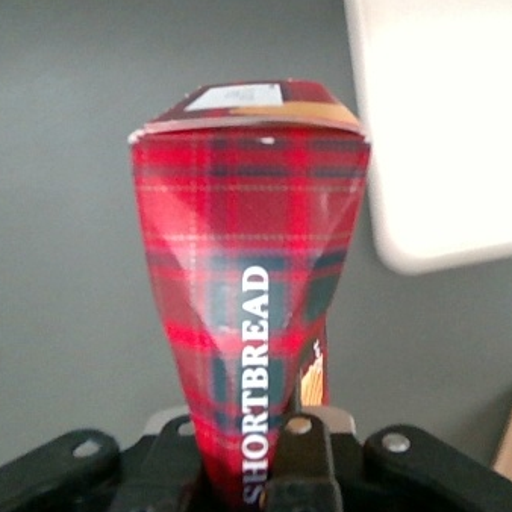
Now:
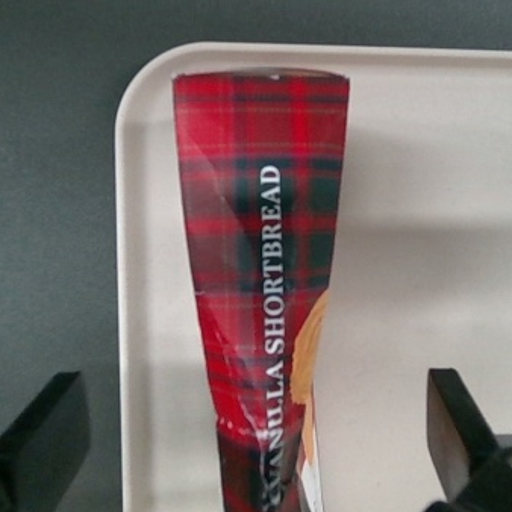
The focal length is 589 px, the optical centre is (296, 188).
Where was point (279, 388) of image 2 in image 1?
moved
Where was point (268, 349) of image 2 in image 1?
moved
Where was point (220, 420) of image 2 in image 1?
moved
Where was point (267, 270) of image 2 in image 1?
moved
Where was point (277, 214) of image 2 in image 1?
moved
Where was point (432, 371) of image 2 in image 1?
on the gripper
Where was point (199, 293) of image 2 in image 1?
moved
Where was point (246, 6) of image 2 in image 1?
out of view
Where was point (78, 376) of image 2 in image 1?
on the gripper
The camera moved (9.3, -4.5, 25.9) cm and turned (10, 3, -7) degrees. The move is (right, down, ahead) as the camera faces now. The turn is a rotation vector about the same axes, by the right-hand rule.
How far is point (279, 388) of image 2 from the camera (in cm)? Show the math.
In image 1: it moved, so can't triangulate
Depth by eye ≈ 12.7 cm
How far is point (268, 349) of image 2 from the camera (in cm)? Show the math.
In image 1: it moved, so can't triangulate
Depth by eye ≈ 12.5 cm
